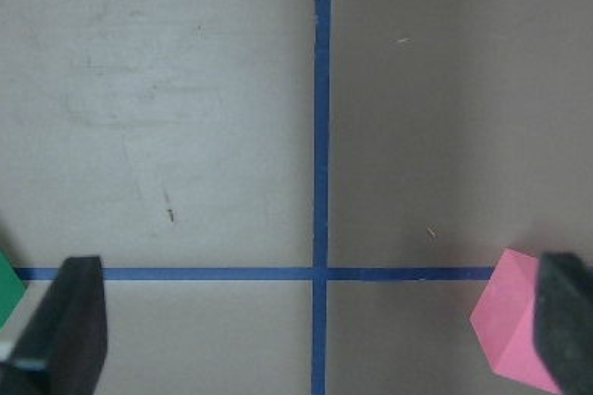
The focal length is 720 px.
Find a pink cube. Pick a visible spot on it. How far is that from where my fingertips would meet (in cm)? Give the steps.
Where the fingertips would meet: at (318, 271), depth ≈ 15.9 cm
Pink cube: at (501, 317), depth ≈ 45.5 cm
Ahead = object depth - fingertip depth = 45.5 - 15.9 = 29.6 cm
Right of the fingertips ≈ 13.8 cm
Down from the fingertips ≈ 10.2 cm
Distance = sqrt(ahead^2 + right^2 + down^2) = sqrt(29.6^2 + 13.8^2 + 10.2^2) = 34.2 cm
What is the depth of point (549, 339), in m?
0.137
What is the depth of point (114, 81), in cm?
46.4
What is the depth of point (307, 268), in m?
0.493
